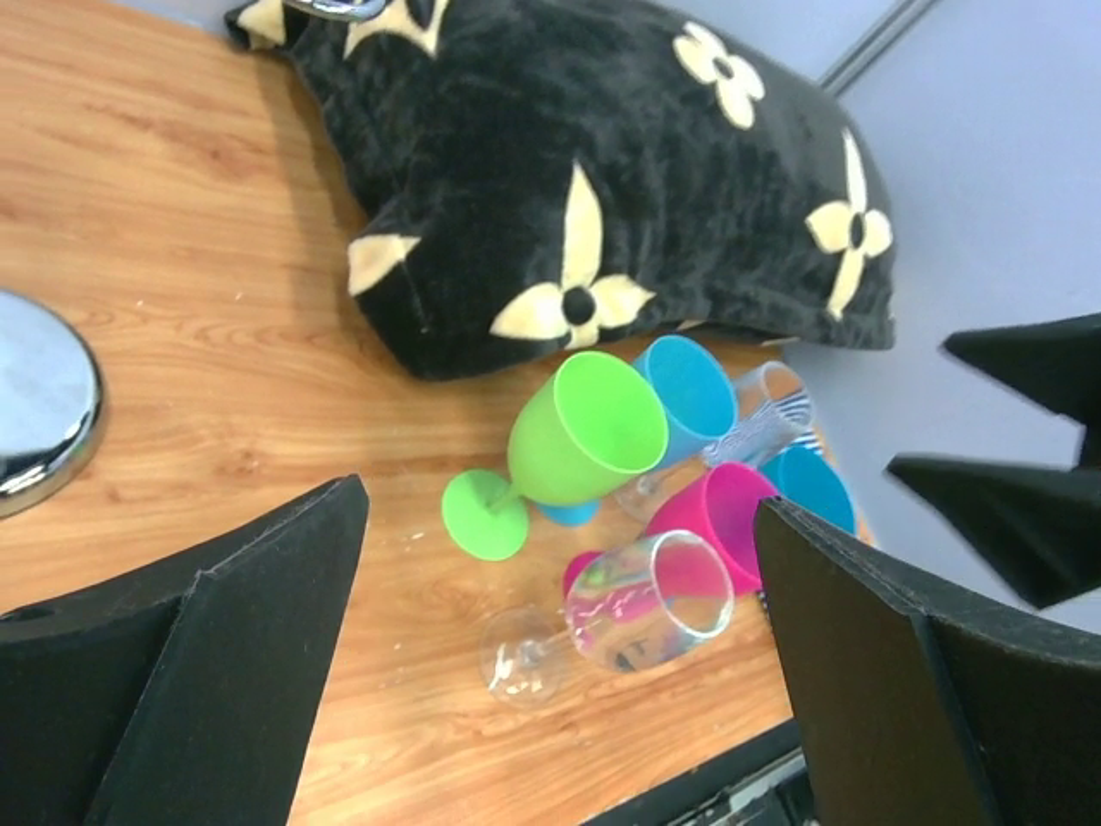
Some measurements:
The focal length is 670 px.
how long is the green cup at 587,413
A rough figure will do. approx. 11 centimeters
What's the depth of the blue cup at 800,474 in this frame? A rough figure will do. approx. 51 centimeters
How far should the jaws open to grab the green cup at 587,413? A rough figure will do. approx. 7 centimeters
Looking at this photo, what's the depth of the green cup at 587,413? A rough figure will do. approx. 45 centimeters
